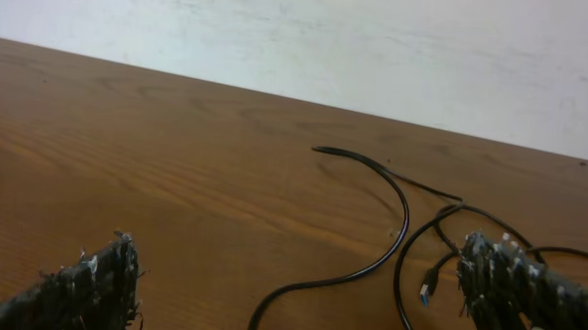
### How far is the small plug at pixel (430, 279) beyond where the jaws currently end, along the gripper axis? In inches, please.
5.9 inches.

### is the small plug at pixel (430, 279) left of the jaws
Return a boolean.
False

